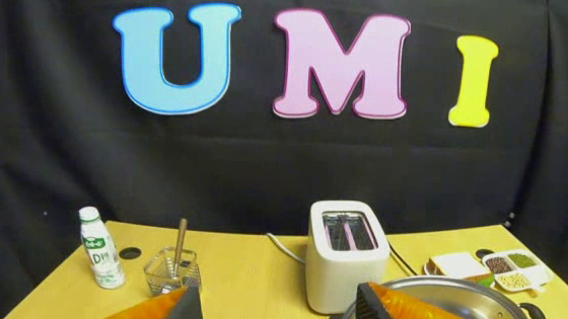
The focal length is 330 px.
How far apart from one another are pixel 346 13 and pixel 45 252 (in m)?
1.269

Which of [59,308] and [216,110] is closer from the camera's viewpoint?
[59,308]

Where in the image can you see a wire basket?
(171, 270)

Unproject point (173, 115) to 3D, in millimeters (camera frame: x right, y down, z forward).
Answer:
(-293, -130, 822)

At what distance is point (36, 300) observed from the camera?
46.5cm

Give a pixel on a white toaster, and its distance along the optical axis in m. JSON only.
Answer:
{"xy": [344, 253], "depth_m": 0.501}

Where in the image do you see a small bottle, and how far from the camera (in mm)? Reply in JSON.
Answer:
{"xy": [97, 259], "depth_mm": 543}

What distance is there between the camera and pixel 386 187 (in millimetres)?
926

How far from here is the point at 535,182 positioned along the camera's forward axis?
0.947m

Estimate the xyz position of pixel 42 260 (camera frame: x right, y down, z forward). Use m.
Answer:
(-0.828, 0.413, 0.840)

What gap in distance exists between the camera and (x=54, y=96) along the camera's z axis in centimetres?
76.0

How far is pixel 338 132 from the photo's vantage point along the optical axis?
869 millimetres

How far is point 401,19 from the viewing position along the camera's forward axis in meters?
0.771

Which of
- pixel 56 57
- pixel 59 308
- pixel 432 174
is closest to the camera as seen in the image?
pixel 59 308

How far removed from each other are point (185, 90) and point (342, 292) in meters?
0.651

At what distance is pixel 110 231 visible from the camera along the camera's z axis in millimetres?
802

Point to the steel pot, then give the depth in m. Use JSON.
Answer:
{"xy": [493, 307], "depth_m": 0.381}

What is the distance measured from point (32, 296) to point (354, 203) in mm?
747

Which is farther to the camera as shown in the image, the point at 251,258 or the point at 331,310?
the point at 251,258

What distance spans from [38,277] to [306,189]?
100.5 cm

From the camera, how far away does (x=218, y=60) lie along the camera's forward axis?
780 millimetres
